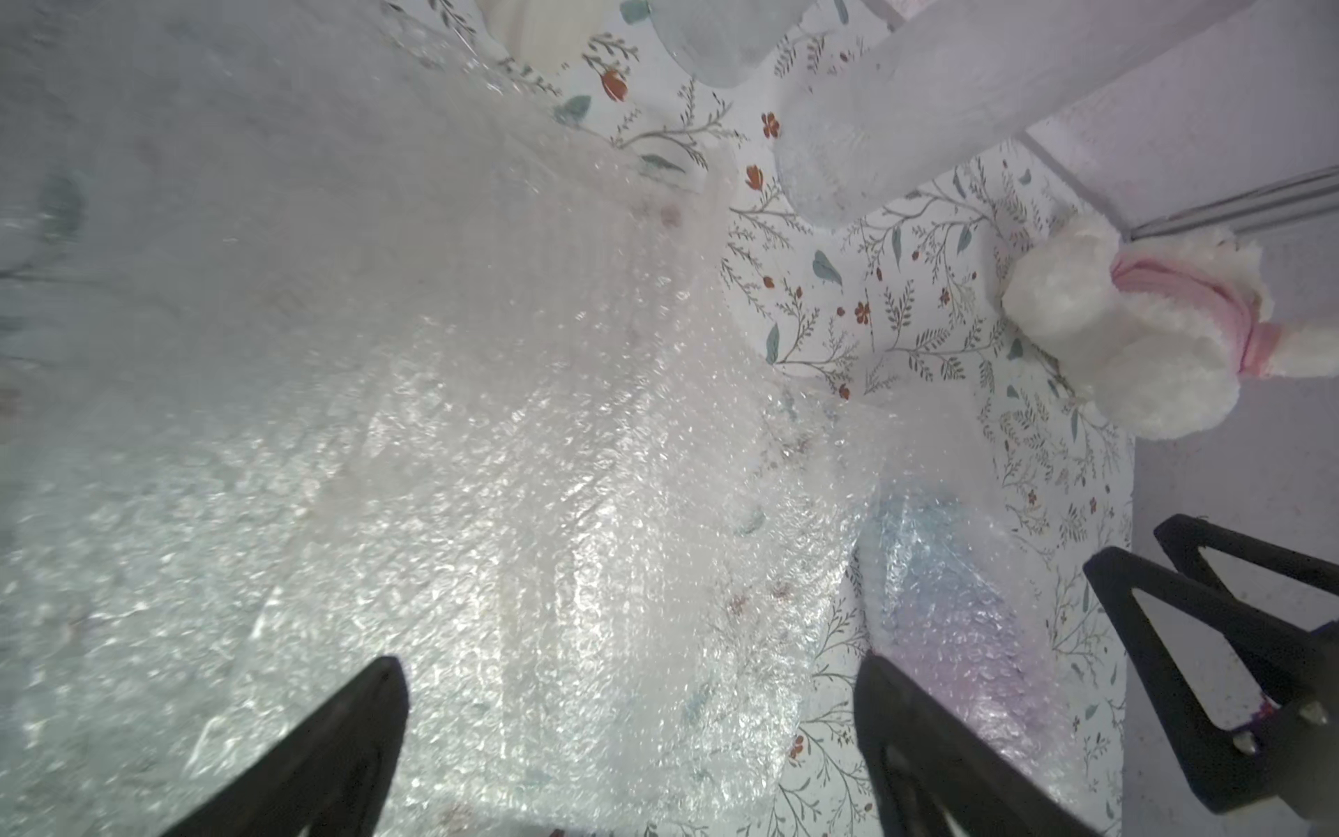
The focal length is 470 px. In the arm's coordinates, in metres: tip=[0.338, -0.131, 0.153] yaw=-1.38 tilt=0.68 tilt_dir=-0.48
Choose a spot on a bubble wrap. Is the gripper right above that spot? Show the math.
Bubble wrap: at (402, 411)
Going straight down, the gripper lands at: (503, 543)
Error right in the image ≈ -0.044 m
Error up in the image ≈ 0.058 m
Image right, in the arm's axes = (cos(yaw), sin(yaw)) = (cos(-1.38), sin(-1.38)) = (0.190, -0.982)
Image up, in the arm's axes = (-sin(yaw), cos(yaw)) = (0.982, 0.190)
Move = error right × image right + error up × image up = -0.044 × (0.190, -0.982) + 0.058 × (0.982, 0.190) = (0.049, 0.054) m
Target = tip + move = (0.338, -0.131) + (0.049, 0.054) = (0.387, -0.077) m
Distance to move = √(0.049² + 0.054²) = 0.073 m
Lined up (within 0.02 m)? 0.073 ≥ 0.02, so no
